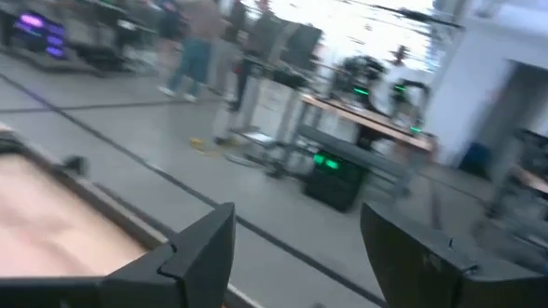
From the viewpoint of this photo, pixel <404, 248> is 0.08 m away.
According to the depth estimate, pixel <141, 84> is 4.73 m from the camera.
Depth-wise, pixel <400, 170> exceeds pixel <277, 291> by 1.17 m.
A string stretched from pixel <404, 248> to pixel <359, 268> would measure 2.26 m.
